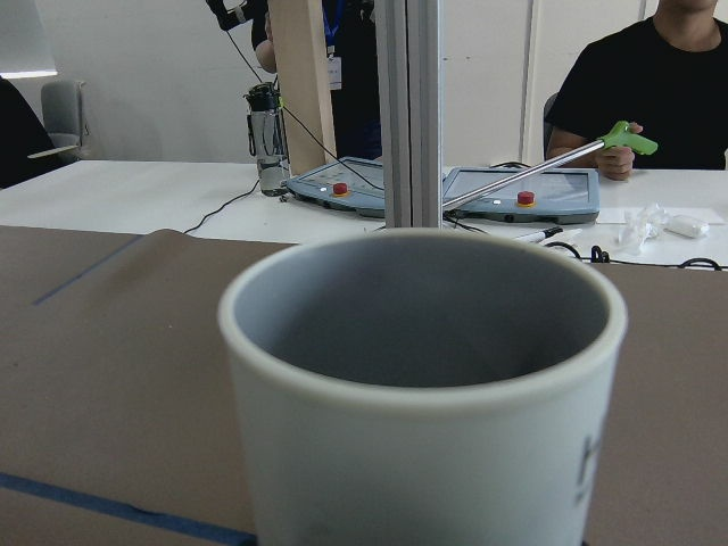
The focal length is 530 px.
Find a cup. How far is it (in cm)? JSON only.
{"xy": [440, 423], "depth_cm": 8.5}
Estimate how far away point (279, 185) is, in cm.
118.3
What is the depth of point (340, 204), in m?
1.045
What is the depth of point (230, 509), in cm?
33.1
